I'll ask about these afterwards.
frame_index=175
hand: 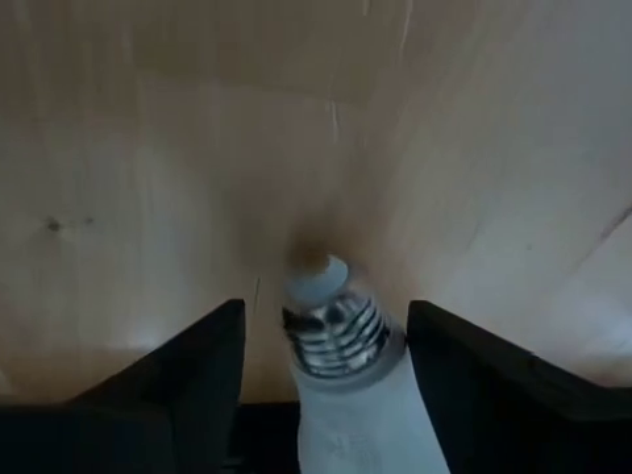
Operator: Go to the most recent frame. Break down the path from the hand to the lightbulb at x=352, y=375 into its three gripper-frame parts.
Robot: right: 0.2 inches, down: 0.5 inches, back: 0.3 inches
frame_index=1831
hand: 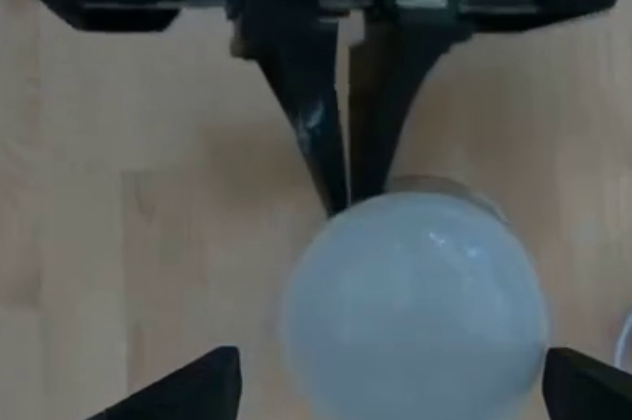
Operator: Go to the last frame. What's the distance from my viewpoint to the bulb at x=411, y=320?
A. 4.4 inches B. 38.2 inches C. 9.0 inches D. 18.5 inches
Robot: A.
